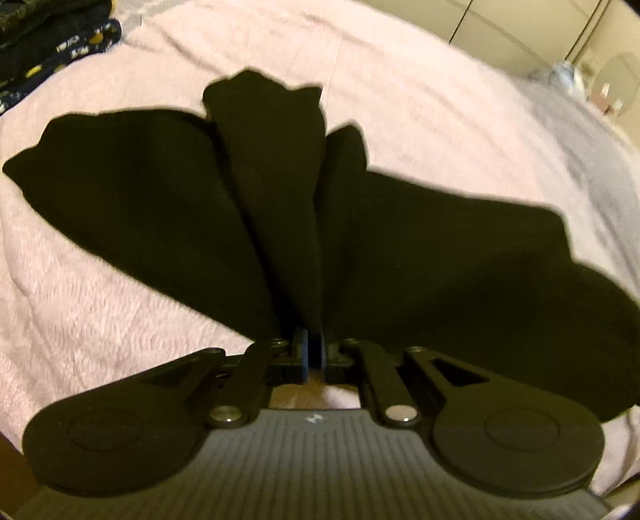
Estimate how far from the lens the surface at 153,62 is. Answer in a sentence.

The depth of the surface at 153,62 is 12.8 in.

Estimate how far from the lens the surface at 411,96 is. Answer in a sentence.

The depth of the surface at 411,96 is 17.2 in.

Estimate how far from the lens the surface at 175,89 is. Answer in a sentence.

The depth of the surface at 175,89 is 11.5 in.

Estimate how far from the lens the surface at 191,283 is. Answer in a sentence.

The depth of the surface at 191,283 is 6.4 in.

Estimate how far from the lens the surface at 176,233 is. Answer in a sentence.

The depth of the surface at 176,233 is 6.8 in.

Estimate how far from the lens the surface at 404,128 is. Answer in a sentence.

The depth of the surface at 404,128 is 14.6 in.

